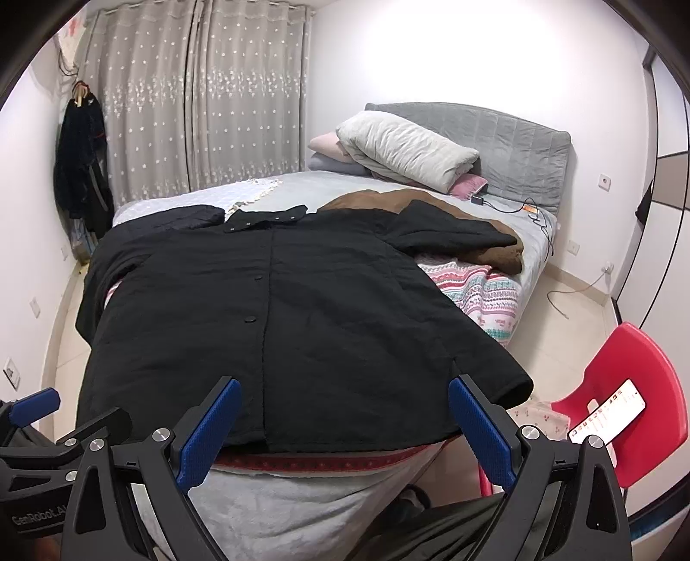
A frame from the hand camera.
Q1. Quick one: how much further out is the brown garment at (496, 246) than point (352, 312), in mm? Digits only.
A1. 222

Q2. Say the depth of the curtain at (199, 108). Use mm. Digits only.
A2. 1533

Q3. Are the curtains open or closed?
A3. The curtains are closed.

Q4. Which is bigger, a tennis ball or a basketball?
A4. A basketball is bigger than a tennis ball.

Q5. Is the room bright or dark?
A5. The room is brightly lit.

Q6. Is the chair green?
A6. No, the chair is red.

